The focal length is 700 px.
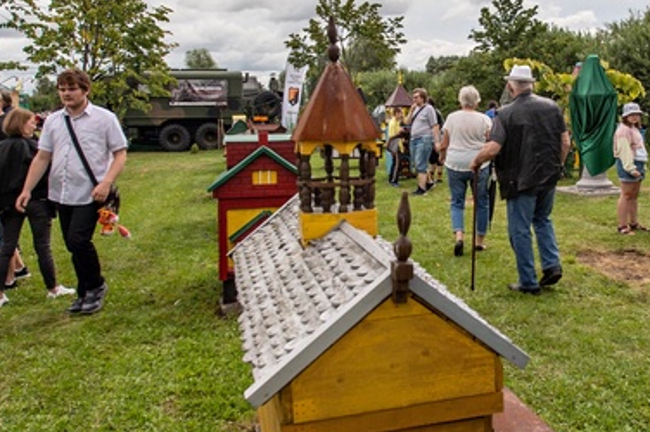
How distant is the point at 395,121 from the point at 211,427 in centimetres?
1119

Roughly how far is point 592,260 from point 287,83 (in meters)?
11.8

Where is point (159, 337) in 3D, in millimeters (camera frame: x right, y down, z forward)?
(-1194, 910, 5409)

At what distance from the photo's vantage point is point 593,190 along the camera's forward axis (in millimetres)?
12199

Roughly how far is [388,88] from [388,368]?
53354 mm

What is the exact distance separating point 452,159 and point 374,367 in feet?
18.9

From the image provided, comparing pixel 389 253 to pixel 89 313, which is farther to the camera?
pixel 89 313

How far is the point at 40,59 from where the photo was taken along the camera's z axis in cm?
1840

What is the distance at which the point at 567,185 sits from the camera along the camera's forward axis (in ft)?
43.7

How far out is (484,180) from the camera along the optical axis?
7.47 m

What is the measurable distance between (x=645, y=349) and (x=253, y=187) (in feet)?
10.8

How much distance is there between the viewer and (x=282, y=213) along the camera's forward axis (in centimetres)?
427

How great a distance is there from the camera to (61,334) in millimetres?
5584

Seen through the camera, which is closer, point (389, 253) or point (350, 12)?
point (389, 253)

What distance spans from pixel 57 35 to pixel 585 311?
1658 centimetres

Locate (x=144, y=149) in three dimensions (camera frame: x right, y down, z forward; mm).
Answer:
(-6644, -2486, 27701)

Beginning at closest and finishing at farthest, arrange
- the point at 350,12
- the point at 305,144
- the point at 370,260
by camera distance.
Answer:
1. the point at 370,260
2. the point at 305,144
3. the point at 350,12

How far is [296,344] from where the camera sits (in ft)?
6.59

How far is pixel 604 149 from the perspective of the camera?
38.0ft

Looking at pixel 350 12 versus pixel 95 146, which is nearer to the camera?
pixel 95 146

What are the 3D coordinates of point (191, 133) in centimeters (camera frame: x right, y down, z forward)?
(-484, -304, 2717)

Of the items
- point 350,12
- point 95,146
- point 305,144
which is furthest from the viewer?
point 350,12

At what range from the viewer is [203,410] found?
13.6ft
